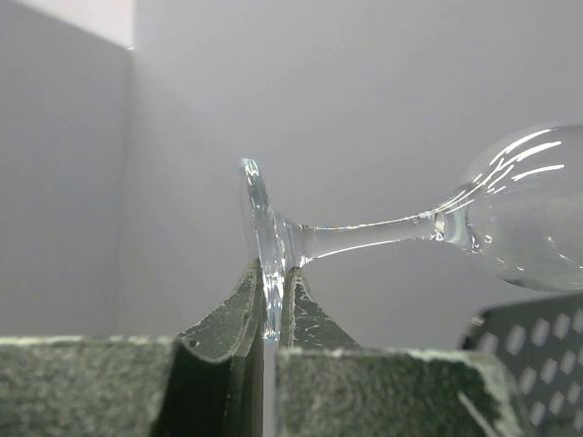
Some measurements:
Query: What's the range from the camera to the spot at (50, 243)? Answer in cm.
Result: 56.1 cm
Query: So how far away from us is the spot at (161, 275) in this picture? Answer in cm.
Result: 68.0 cm
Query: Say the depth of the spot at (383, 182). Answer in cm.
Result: 51.6 cm
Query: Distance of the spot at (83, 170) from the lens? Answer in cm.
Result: 62.3 cm
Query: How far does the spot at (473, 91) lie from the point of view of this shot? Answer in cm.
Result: 46.1 cm
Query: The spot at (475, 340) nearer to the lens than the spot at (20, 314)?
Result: yes
